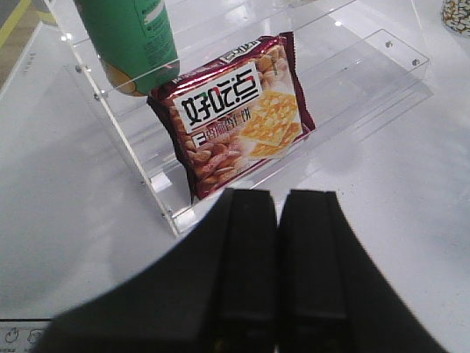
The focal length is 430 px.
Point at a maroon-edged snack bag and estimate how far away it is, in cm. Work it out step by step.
Location: (233, 113)
Endpoints: (174, 145), (299, 83)
Size in the image = √((299 - 174)² + (145 - 83)²) = 140 px
Real size ≈ 13.6 cm
Depth = focal length × real size / size in the image = 430 × 13.6 / 140 = 41.8 cm
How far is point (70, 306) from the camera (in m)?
0.367
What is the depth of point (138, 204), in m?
0.432
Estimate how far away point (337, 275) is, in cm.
8.0
